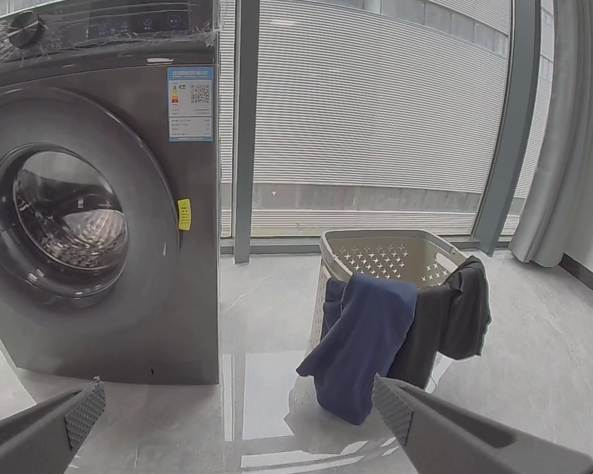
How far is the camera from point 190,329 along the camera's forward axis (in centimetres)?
55.4

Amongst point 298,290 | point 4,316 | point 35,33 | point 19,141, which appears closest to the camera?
point 35,33

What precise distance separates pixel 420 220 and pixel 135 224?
1.535 meters

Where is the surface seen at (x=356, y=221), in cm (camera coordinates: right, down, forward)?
(30.8, -7.7, 150.0)

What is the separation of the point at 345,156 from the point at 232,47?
26.72 inches

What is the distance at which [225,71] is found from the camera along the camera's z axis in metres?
0.974

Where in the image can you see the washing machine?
[80, 226]

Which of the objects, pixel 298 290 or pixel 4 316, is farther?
pixel 298 290

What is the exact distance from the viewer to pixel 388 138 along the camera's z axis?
1.345 m

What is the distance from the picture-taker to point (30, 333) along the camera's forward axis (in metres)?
0.470

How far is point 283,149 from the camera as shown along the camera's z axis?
4.066ft

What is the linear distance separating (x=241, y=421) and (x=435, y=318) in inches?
19.67

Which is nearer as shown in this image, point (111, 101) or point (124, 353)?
point (111, 101)

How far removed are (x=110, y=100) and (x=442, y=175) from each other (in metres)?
1.596

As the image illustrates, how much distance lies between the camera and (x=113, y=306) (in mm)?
465

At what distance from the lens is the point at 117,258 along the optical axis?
1.489 feet

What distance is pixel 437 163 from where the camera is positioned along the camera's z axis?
1.477m

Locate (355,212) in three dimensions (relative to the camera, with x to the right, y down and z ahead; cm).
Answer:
(29.8, -12.1, 147.3)
